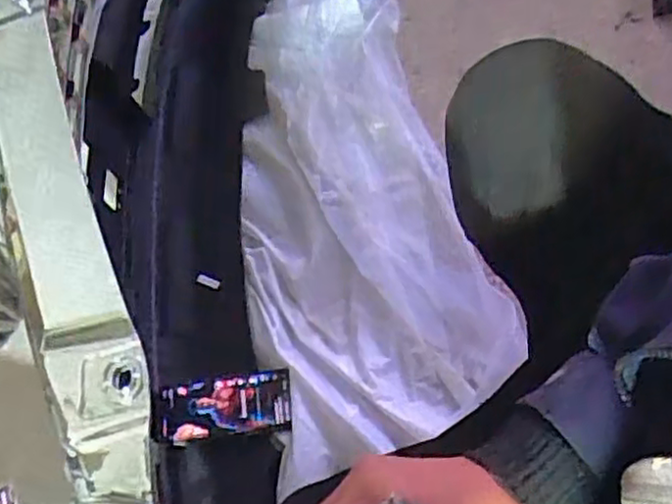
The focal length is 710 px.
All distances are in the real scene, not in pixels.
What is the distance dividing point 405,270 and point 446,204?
0.112 meters

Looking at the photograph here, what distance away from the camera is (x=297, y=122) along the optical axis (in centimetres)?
105.0

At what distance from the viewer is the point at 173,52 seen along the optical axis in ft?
3.466

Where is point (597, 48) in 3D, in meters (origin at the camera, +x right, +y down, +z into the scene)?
(0.424, -0.330, 1.125)

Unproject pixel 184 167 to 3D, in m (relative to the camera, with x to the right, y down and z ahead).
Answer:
(-0.215, -0.121, 1.038)

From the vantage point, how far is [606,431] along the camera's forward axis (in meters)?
0.347

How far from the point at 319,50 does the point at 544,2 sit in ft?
1.347

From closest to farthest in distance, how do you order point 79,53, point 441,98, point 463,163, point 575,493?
point 575,493 < point 463,163 < point 79,53 < point 441,98

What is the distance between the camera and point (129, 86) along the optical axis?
0.980m

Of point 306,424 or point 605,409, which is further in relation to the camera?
point 306,424

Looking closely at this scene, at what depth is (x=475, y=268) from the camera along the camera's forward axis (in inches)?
35.64

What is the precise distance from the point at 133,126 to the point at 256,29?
0.273 meters

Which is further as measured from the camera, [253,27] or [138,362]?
[253,27]

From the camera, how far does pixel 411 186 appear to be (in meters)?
0.986

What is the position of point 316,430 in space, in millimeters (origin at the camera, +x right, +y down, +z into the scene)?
(-21, 207, 820)

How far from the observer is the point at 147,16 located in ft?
3.470

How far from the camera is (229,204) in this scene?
1031 mm

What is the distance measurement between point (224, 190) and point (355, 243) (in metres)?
0.232

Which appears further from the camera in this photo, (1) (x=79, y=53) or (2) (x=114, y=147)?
(2) (x=114, y=147)

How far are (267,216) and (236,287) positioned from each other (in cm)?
10.6

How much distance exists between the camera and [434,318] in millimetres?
890

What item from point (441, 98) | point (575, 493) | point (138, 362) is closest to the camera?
point (138, 362)

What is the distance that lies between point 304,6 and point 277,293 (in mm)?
516
